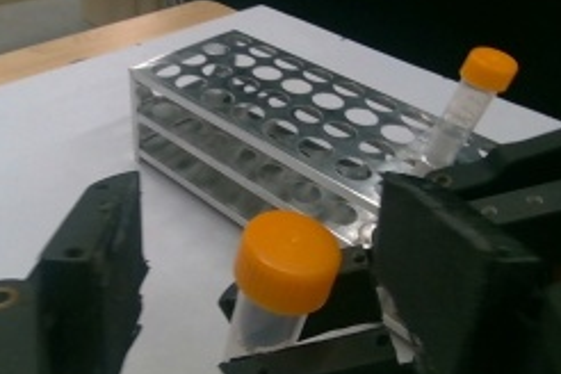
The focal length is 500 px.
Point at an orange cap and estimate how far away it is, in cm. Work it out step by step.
Pixel: (288, 254)
Edge pixels: (241, 248), (334, 279)
Apparent size = √((334 − 241)² + (279 − 248)²) = 98 px
Actual size ≈ 2.1 cm
Depth = focal length × actual size / apparent size = 500 × 2.1 / 98 = 10.7 cm
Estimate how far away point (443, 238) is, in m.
0.077
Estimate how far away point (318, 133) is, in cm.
26.7
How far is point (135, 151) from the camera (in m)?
0.357
